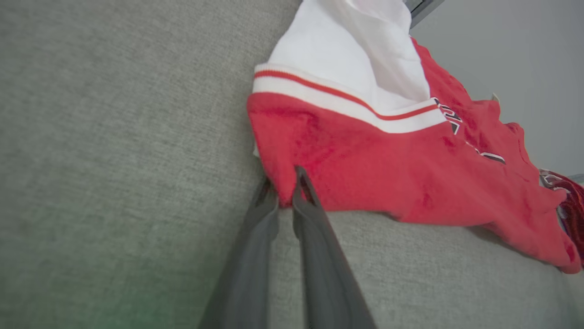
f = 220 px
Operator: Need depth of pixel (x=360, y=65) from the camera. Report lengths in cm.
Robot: 14.4 cm.
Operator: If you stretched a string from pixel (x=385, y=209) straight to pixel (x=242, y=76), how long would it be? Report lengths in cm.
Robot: 10.7 cm.
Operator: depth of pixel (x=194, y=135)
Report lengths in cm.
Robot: 9.7 cm.
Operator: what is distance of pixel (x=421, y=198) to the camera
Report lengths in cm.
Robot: 14.2 cm.
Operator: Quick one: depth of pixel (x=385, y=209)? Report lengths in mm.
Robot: 124 mm.
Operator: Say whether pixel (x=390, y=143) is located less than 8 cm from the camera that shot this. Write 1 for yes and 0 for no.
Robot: 0
